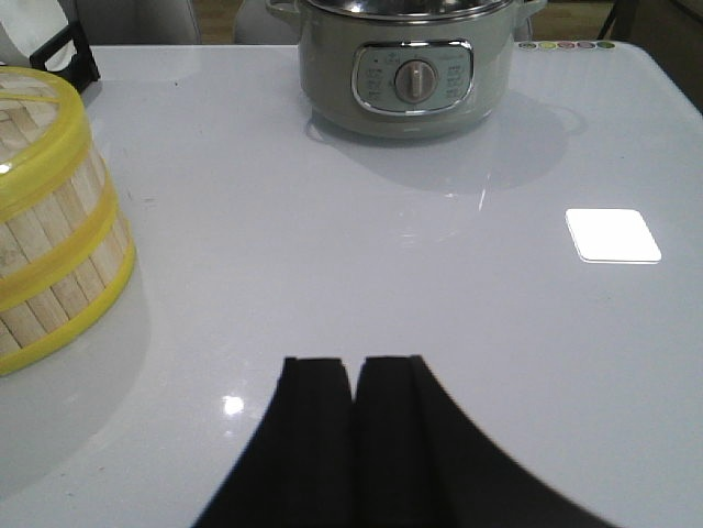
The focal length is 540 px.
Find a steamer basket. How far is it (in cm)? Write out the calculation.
Position in the image: (67, 246)
Edges: (67, 83), (67, 342)
Apparent span = 342 - 83 = 259 px
Physical span: about 19.8 cm
Distance = focal length * physical span / apparent span = 540 * 19.8 / 259 = 41.3 cm
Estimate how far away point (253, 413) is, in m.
0.36
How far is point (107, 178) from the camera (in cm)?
43.9
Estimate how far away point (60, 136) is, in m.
0.37
